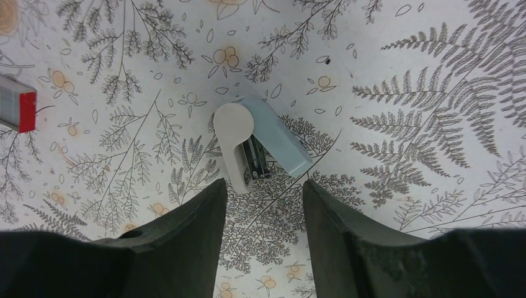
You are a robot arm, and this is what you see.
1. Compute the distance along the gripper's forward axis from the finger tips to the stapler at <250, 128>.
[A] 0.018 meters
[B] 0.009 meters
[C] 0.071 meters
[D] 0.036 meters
[D] 0.036 meters
